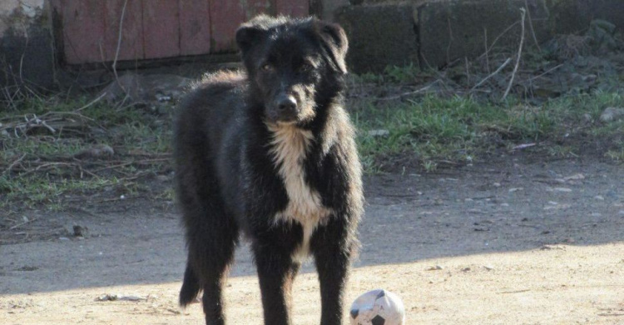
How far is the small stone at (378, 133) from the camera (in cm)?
1586.7
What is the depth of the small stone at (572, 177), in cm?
1430.5
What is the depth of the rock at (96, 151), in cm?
1528.9
